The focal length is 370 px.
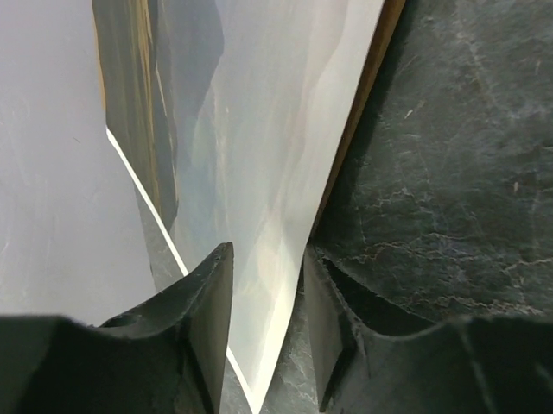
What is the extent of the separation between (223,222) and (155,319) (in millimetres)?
156

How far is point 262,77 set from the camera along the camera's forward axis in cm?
15.7

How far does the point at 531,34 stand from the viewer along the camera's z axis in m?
0.08

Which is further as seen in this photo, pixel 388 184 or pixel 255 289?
pixel 255 289

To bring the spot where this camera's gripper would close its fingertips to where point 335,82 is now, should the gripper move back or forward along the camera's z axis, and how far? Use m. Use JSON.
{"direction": "back", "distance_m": 0.029}

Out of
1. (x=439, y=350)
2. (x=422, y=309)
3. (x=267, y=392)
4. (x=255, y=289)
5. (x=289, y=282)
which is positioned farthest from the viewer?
(x=267, y=392)

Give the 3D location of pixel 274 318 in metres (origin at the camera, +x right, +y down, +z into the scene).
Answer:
(-0.001, 0.059, 0.198)

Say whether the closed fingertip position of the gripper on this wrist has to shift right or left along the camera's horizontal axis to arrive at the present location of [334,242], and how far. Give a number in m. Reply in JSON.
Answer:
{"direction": "right", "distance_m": 0.026}

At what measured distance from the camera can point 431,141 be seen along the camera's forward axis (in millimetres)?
100

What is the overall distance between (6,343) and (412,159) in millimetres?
101

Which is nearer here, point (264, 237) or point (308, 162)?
point (308, 162)

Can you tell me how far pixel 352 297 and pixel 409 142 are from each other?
4.8cm

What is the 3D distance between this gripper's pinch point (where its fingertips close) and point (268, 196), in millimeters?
34

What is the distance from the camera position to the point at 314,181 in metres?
0.14

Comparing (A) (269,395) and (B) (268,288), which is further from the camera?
(A) (269,395)

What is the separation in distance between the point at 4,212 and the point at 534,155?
0.54 metres

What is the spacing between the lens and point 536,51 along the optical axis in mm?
76

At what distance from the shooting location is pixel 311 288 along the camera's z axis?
0.13m

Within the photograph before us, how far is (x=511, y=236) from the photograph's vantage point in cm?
8.8

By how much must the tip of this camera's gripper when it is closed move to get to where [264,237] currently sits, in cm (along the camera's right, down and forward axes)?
(-0.2, -0.2, 3.8)

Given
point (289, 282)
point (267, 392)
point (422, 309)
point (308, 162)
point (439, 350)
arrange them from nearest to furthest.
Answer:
point (439, 350) → point (422, 309) → point (308, 162) → point (289, 282) → point (267, 392)

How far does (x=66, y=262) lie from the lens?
19.53 inches

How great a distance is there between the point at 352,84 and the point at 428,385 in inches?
3.63

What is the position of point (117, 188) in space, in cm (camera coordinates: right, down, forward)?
(-22.2, -2.6, 51.5)

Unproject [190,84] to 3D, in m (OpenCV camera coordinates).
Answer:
(-0.052, -0.074, 0.224)

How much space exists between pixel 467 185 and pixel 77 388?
9.2cm

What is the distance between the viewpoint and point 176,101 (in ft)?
0.82
